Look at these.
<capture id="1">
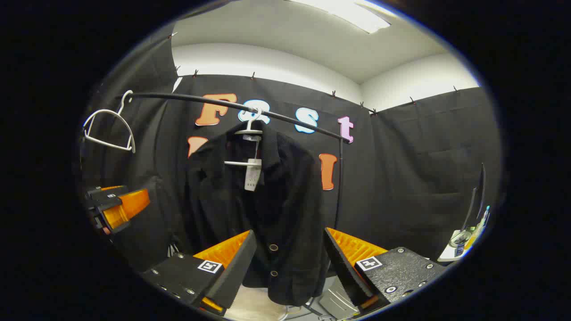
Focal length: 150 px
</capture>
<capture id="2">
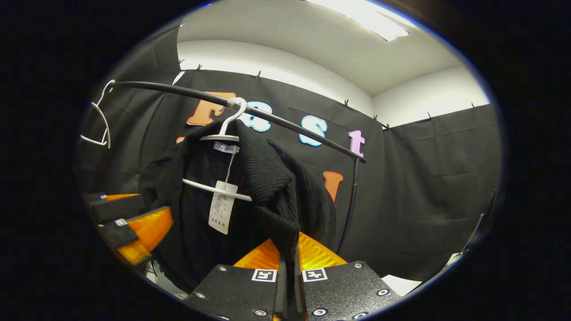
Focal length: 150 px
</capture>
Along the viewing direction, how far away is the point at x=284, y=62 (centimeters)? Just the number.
143.4
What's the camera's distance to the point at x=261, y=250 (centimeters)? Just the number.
9.9
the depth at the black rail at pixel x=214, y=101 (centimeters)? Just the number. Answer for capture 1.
33.6
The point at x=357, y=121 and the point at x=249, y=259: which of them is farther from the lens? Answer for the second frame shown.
point at x=357, y=121
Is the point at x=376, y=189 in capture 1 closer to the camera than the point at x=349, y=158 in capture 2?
no
